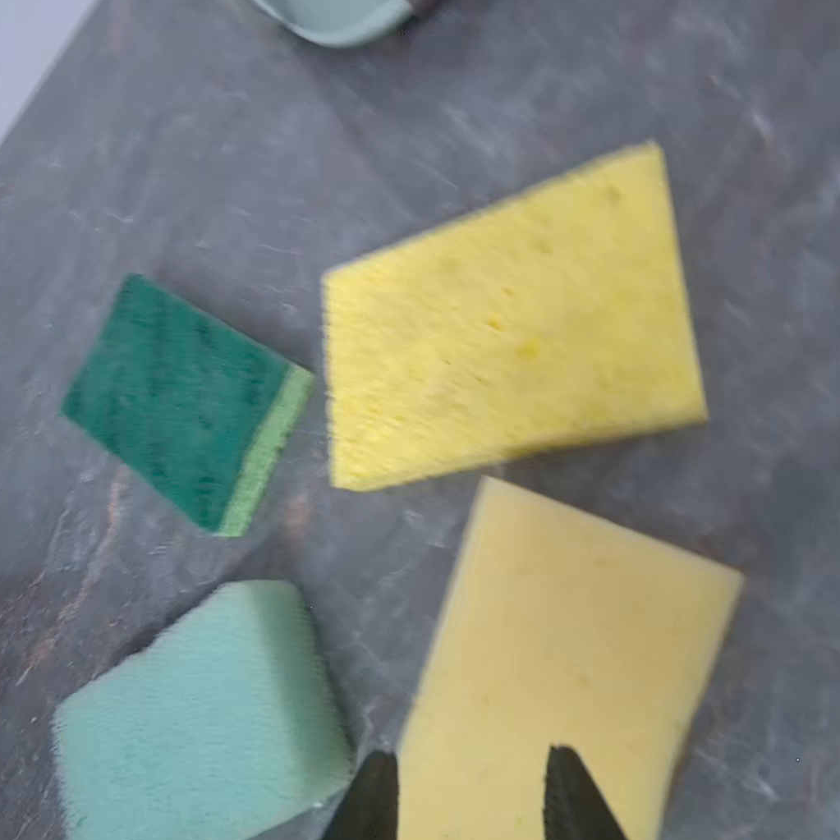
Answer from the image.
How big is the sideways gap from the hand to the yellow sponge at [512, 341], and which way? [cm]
right by 1.1 cm

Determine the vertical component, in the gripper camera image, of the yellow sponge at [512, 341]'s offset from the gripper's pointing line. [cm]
up by 4.2 cm

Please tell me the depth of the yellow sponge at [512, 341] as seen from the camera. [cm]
17.1 cm

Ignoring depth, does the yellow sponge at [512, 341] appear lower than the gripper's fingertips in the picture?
no

